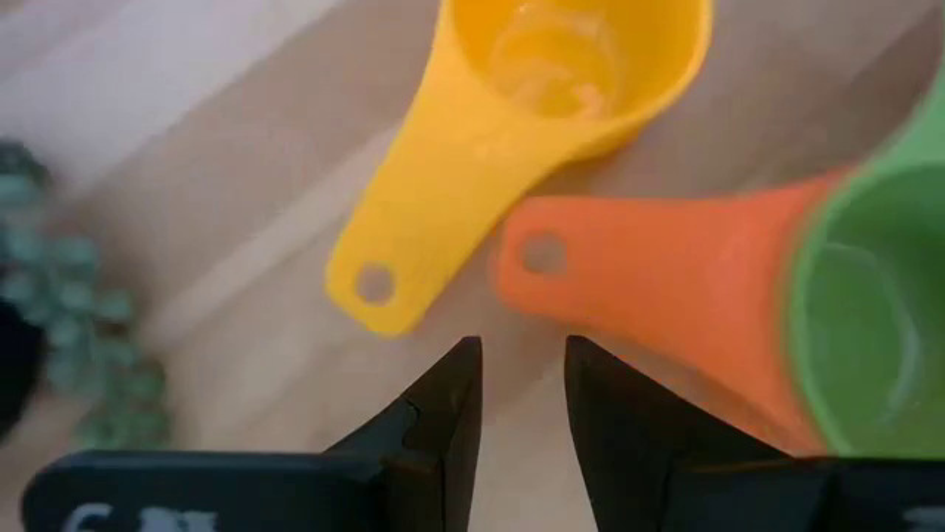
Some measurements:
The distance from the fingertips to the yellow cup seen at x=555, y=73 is 10.3 cm.
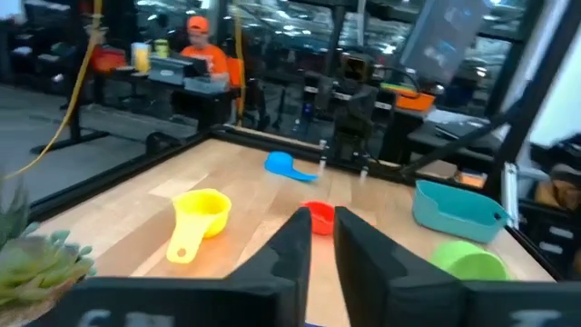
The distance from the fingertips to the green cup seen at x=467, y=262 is 31.5 cm.
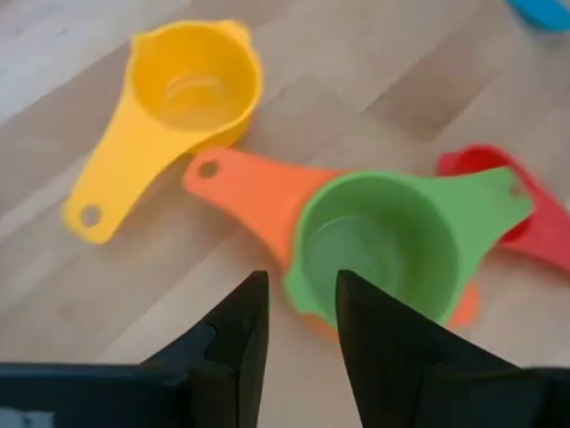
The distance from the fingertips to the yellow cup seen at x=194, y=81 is 17.5 cm.
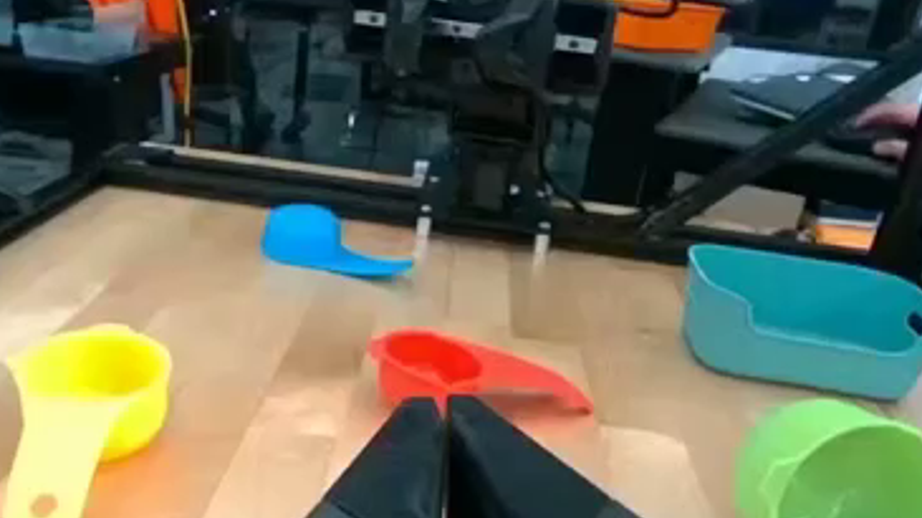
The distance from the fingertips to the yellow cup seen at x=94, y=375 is 34.5 cm.
